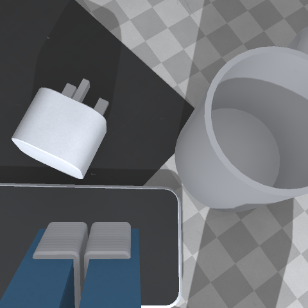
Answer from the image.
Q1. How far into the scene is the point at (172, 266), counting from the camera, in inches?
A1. Approximately 9.2 in.

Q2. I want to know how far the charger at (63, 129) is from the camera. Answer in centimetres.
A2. Approximately 20.7 cm.

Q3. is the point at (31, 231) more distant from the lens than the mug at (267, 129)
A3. No.

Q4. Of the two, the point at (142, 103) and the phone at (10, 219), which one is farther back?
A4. The point at (142, 103).

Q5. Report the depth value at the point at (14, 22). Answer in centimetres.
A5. Approximately 26.5 cm.

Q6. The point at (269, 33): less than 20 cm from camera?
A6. No.

